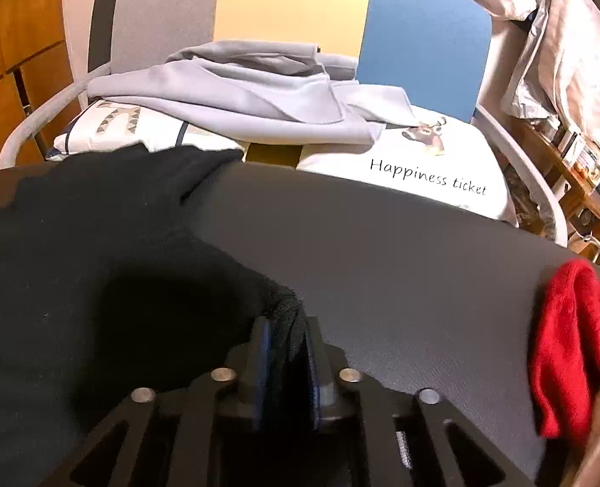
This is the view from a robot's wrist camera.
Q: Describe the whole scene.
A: A two-jawed gripper in the foreground holds part of a black cloth item lying on a dark surface, with a red fabric item at the right edge. Behind the surface is a chair with grey, yellow and blue panels, holding printed cushions and a grey cloth. Wooden furniture and cluttered shelves appear at the sides.
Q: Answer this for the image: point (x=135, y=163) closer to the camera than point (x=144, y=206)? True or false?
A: False.
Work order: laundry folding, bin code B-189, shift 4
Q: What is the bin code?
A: B-189
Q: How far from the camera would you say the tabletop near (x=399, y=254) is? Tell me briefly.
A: Around 17.4 centimetres.
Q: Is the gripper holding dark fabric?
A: Yes, black fabric is pinched between the gripper's jaws.
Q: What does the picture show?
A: A gripper pinches a black cloth item on a dark surface, with a chair holding cushions and folded grey fabric behind it.
